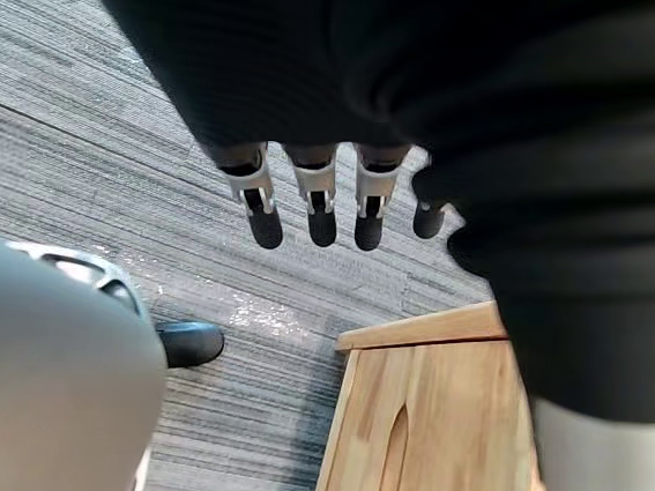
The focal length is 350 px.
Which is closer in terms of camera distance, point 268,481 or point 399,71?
point 399,71

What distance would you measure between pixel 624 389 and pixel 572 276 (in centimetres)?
2.3

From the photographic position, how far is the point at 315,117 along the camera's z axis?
3.43 inches

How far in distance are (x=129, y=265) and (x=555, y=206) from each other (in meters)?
0.605

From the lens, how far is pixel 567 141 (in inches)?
2.22

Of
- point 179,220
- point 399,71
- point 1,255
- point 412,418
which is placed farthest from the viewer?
point 179,220

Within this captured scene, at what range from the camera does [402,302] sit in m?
0.698

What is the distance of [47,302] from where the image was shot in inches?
4.91

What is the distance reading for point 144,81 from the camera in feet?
2.097

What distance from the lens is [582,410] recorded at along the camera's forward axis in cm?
6.7

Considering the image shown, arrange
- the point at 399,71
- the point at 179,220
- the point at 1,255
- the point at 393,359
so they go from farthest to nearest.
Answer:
the point at 179,220 → the point at 393,359 → the point at 1,255 → the point at 399,71

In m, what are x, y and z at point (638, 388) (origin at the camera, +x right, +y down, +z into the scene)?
(0.056, 0.026, 0.060)

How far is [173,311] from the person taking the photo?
55.9cm

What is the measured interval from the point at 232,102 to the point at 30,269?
0.102m

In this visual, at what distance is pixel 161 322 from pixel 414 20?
0.585 metres

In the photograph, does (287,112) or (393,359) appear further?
(393,359)

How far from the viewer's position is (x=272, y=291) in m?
0.618

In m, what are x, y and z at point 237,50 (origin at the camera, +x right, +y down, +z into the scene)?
(-0.018, -0.038, 0.071)

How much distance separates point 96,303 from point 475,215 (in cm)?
15.0

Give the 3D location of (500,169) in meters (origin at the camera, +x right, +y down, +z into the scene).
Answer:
(0.031, -0.014, 0.063)

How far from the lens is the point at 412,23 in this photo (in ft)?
0.181

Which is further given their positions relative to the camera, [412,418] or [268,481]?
[268,481]

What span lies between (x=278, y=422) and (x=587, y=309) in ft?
1.951
